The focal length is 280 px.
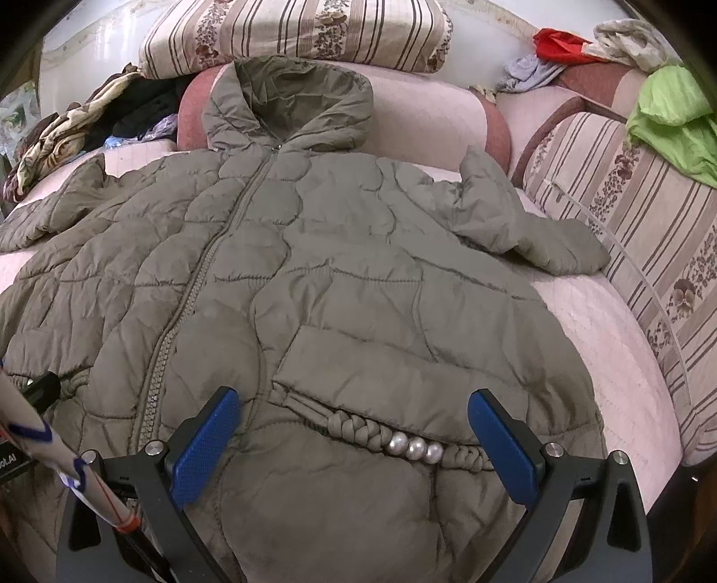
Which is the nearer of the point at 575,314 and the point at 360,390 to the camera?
the point at 360,390

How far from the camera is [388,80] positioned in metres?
0.450

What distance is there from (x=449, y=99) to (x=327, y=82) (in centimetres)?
29.5

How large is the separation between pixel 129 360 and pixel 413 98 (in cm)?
65.9

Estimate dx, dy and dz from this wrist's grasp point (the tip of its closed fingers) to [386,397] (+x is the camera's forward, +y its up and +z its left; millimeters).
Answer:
(-6, -4, -14)

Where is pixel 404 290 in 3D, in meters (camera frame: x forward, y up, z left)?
(0.171, 0.012, -0.031)

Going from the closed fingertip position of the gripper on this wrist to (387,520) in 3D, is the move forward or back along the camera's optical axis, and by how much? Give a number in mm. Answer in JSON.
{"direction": "back", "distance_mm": 40}

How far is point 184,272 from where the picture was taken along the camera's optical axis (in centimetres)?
16.9

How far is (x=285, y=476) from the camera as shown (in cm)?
9.5

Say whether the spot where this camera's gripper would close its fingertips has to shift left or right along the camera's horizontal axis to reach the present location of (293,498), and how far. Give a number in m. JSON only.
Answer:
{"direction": "left", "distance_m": 0.025}

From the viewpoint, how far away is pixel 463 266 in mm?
199

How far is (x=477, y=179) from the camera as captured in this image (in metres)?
0.273

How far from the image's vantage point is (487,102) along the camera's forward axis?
0.531 meters

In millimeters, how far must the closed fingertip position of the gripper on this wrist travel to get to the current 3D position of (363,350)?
19

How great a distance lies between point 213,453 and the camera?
3.02 inches

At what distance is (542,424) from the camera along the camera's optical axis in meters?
0.125

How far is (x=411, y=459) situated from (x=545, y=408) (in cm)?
9.4

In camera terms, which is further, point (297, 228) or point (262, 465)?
point (297, 228)

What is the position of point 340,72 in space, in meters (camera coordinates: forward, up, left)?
(0.378, 0.450, 0.026)

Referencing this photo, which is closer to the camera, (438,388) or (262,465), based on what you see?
(262,465)

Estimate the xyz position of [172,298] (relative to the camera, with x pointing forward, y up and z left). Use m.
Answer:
(0.152, 0.007, 0.119)

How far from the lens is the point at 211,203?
0.813ft

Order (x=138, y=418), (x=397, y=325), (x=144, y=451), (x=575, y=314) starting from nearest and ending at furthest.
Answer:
(x=144, y=451)
(x=138, y=418)
(x=397, y=325)
(x=575, y=314)

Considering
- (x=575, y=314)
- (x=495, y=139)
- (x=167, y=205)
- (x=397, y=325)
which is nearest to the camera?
(x=397, y=325)

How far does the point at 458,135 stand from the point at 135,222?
636mm

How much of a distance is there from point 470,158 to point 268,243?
0.282 meters

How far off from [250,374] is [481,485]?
0.126 m
